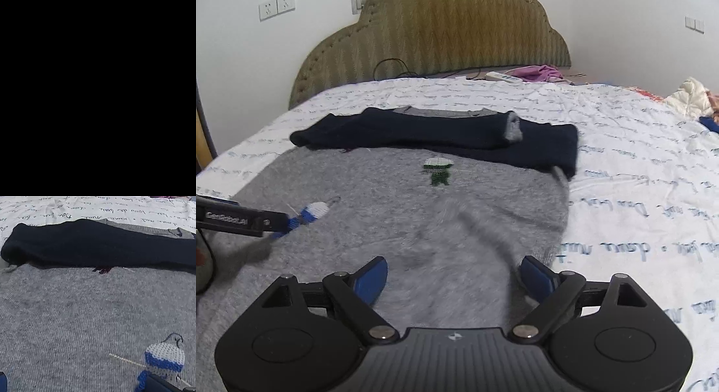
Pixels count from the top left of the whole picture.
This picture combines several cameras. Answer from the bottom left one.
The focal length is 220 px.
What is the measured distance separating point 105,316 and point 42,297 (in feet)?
0.228

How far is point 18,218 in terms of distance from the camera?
0.468m

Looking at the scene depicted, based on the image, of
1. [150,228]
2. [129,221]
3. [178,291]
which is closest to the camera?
[178,291]

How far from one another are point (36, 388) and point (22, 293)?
0.379 feet

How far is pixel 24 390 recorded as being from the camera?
137mm

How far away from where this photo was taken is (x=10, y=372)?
147 mm

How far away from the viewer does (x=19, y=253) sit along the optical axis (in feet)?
0.877

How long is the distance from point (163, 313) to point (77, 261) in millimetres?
130

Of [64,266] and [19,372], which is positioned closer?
[19,372]

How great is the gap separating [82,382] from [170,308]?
12.6 cm

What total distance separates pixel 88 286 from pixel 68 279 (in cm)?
2.8

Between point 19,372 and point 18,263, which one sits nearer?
point 19,372

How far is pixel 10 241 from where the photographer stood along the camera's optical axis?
0.995 feet

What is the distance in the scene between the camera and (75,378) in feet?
0.492

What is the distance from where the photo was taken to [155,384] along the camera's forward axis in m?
0.121

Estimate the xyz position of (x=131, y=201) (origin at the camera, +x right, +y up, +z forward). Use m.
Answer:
(0.107, 0.289, 0.627)

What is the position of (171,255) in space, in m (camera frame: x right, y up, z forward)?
(0.108, 0.058, 0.304)

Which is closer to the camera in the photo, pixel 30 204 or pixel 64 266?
pixel 64 266

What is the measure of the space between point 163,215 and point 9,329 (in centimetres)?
50.7

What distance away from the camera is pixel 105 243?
0.311 m

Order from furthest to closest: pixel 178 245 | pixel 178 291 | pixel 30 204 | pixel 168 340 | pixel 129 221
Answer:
pixel 30 204
pixel 129 221
pixel 178 245
pixel 178 291
pixel 168 340

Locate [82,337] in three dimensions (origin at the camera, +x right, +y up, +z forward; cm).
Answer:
(-1.3, -3.7, 18.2)

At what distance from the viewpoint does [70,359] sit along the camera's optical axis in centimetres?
16.3
